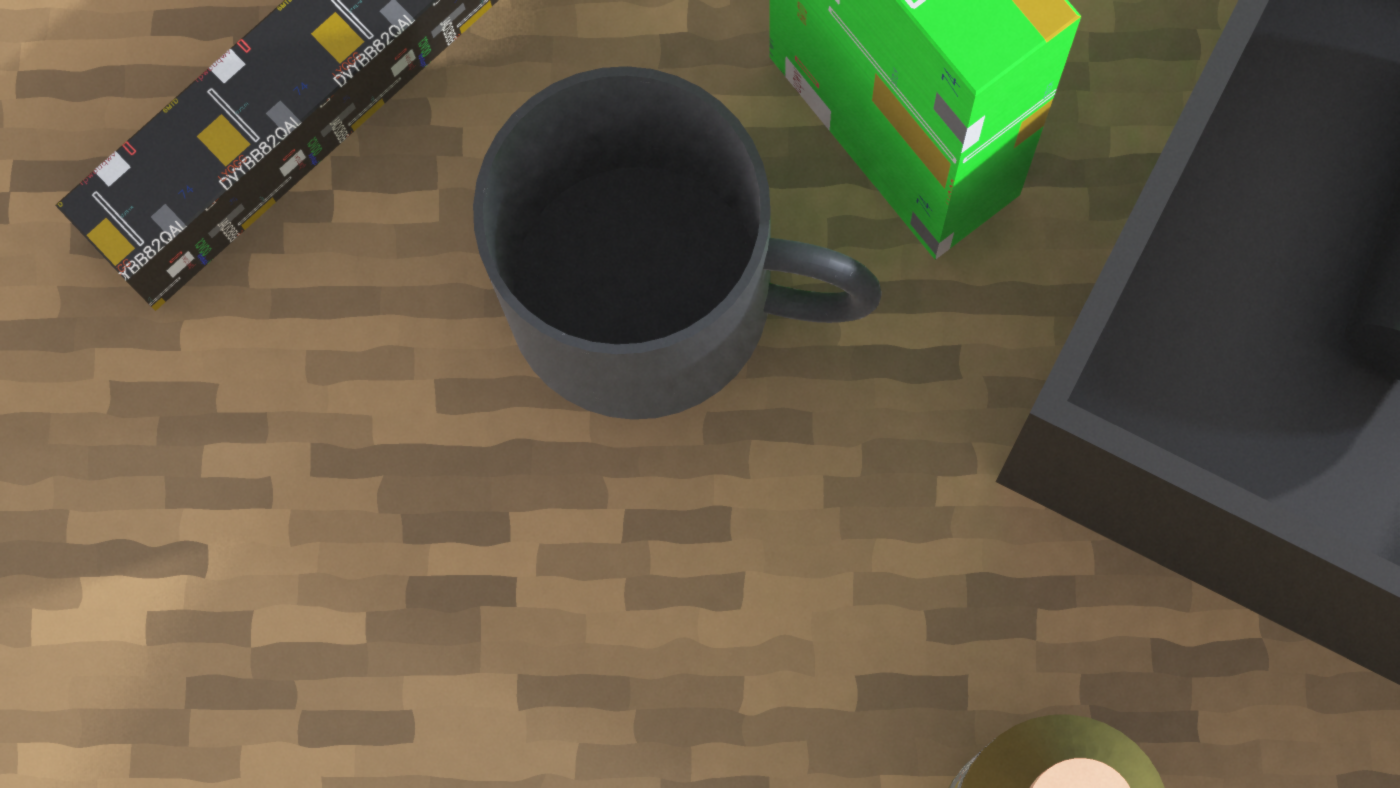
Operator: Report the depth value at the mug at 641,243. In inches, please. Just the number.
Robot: 35.8
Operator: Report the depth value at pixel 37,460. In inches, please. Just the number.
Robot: 35.6
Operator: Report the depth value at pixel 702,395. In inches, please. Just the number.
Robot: 35.1
